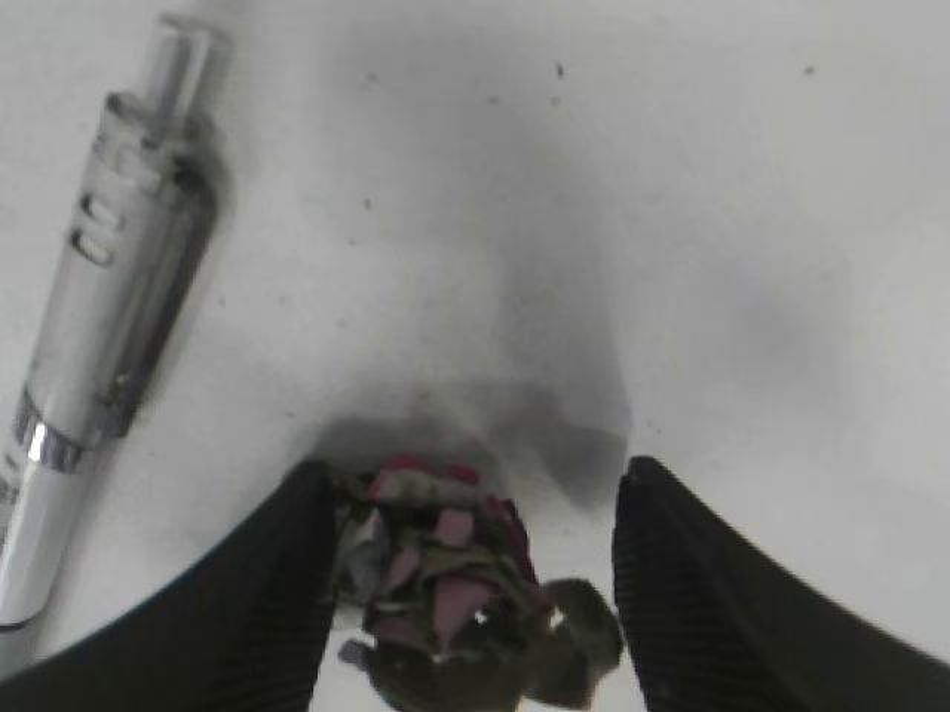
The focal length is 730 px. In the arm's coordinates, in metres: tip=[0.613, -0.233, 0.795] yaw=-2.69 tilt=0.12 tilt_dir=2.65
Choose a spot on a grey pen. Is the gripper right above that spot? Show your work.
Grey pen: pixel (143, 214)
Where the gripper would land: (470, 480)
Gap right in the image ~ -0.042 m
Gap up in the image ~ 0.049 m
Image right, in the arm's axes = (cos(yaw), sin(yaw)) = (cos(-2.69), sin(-2.69)) = (-0.900, -0.436)
Image up, in the arm's axes = (-sin(yaw), cos(yaw)) = (0.436, -0.900)
Move = gap right * image right + gap up * image up = -0.042 * (-0.900, -0.436) + 0.049 * (0.436, -0.900) = (0.059, -0.026) m
Target = tip + move = (0.613, -0.233) + (0.059, -0.026) = (0.672, -0.259) m
Distance to move = sqrt(0.059**2 + (-0.026)**2) = 0.064 m
Lined up (within 0.02 m)? 0.064 >= 0.02, so no
